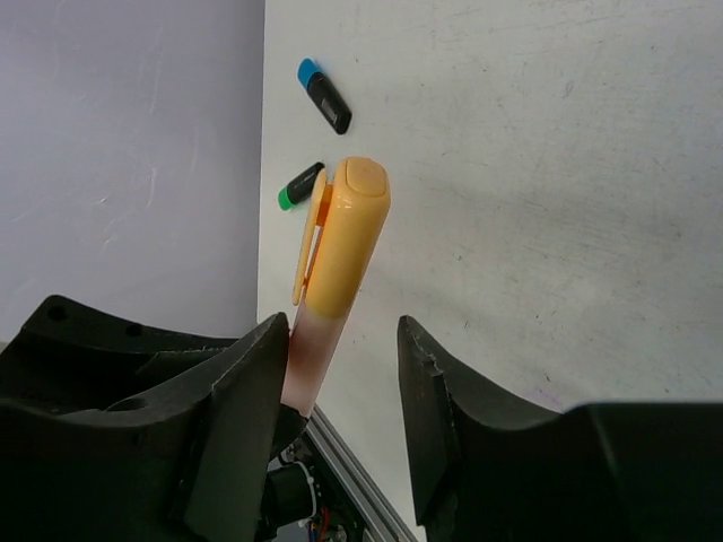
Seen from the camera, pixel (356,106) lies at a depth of 0.400 m.
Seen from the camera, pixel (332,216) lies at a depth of 0.112 m.
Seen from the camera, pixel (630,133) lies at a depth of 0.195 m.
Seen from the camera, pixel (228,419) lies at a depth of 0.082 m.
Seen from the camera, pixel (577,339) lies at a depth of 0.226 m.
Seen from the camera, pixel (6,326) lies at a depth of 0.596 m.
